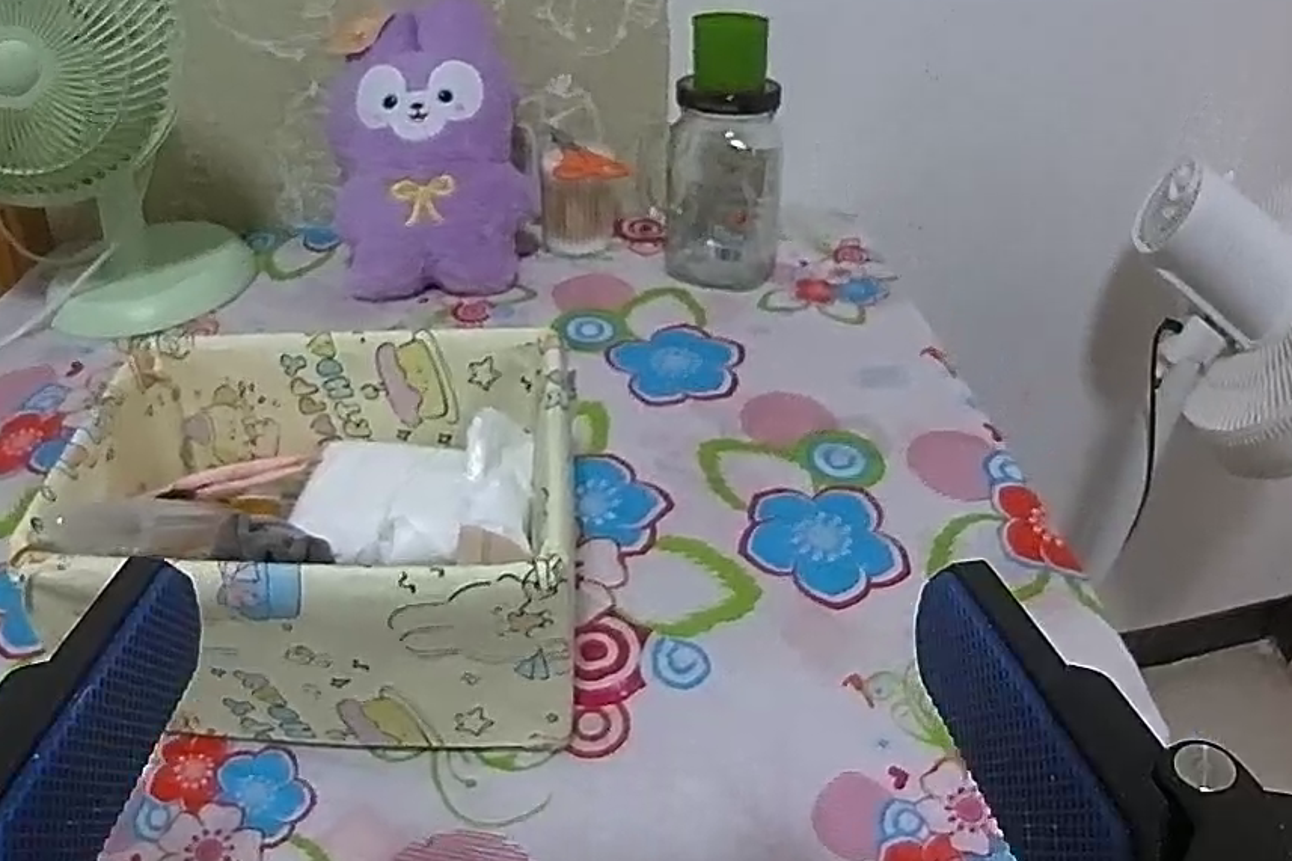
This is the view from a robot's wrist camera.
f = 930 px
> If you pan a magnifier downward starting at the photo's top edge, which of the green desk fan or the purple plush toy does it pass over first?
The green desk fan.
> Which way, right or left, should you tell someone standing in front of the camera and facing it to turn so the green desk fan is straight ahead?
Right.
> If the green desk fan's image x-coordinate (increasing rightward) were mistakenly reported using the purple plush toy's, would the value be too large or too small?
Too large.
